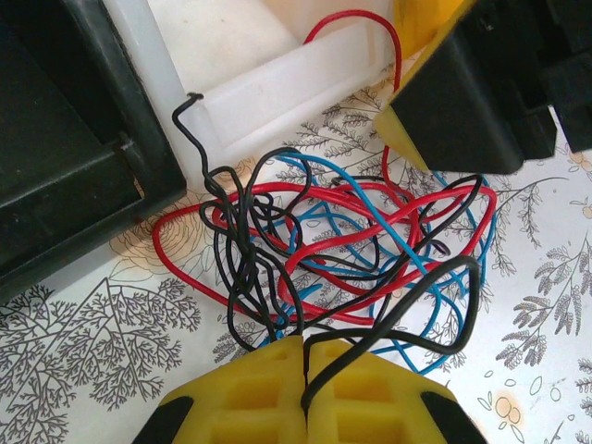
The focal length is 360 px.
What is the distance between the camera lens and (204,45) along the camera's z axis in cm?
18.6

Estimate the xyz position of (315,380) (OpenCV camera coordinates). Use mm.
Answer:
(3, 29, 66)

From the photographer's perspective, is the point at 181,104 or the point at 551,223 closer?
the point at 181,104

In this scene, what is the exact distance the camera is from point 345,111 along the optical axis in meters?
0.199

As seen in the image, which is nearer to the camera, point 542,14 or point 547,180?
point 542,14

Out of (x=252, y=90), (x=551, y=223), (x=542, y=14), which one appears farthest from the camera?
(x=551, y=223)

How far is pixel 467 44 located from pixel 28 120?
17.3 cm

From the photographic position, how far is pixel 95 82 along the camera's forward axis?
0.336ft

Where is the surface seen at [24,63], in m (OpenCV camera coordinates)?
(-0.120, -0.070, 0.156)

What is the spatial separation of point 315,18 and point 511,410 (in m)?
0.213

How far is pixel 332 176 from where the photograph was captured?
0.182 metres

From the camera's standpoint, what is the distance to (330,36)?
0.152 m

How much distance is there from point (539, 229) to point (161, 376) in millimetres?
212

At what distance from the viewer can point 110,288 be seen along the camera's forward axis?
5.41 inches

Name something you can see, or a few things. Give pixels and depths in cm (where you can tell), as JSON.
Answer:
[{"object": "cables", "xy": [342, 240]}, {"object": "white bin", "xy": [277, 83], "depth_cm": 13.9}]

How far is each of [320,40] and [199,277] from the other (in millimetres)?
111

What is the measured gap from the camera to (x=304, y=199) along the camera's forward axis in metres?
0.168

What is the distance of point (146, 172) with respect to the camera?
117mm
